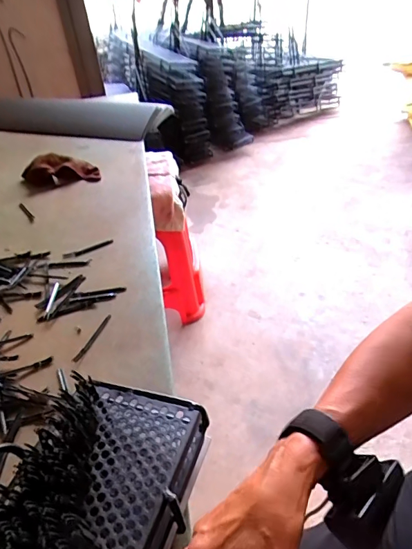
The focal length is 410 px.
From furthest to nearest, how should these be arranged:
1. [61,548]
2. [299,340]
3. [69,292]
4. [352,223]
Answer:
[352,223] → [299,340] → [69,292] → [61,548]

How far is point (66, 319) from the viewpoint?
0.638 metres

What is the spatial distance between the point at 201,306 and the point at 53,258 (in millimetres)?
695

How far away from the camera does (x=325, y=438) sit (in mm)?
301

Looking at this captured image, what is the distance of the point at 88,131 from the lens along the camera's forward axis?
127.3 centimetres

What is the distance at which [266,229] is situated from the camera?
5.508 feet

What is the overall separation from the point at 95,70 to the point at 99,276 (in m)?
1.388

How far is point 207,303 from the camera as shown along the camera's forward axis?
140.1cm

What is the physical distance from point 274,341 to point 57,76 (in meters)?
1.436

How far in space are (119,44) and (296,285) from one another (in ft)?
5.435

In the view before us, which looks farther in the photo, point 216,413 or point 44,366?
point 216,413

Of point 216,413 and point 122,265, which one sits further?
point 216,413

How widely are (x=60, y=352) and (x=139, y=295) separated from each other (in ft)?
0.486

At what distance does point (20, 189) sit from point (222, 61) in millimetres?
1205

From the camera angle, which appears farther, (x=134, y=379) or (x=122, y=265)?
(x=122, y=265)

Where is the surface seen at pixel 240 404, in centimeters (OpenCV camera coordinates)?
(9.4, 35.9, 113.6)

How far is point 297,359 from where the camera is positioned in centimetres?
123.6

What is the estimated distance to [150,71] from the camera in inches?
70.63

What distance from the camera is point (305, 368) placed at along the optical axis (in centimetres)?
120.9

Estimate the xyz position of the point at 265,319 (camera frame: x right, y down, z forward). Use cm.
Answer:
(19.6, 14.8, 134.9)

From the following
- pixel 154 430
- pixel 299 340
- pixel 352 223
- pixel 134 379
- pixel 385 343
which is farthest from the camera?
pixel 352 223

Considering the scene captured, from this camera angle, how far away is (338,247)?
1588 millimetres

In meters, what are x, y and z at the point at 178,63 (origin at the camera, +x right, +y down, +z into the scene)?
(-0.108, -0.831, 1.627)
